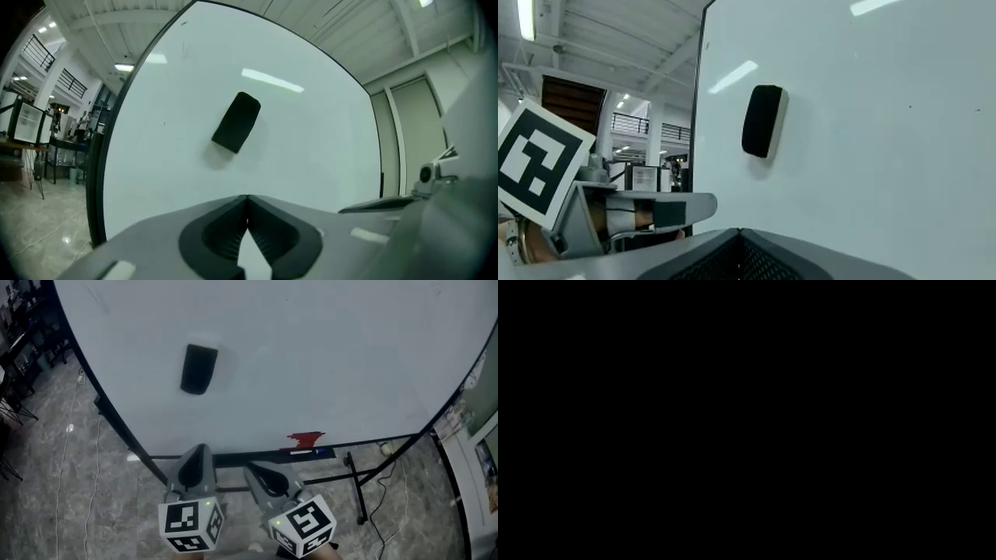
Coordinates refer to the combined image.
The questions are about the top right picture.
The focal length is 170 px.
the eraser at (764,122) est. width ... 2.3 in
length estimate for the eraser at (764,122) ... 4.1 in
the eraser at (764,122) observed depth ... 9.6 in
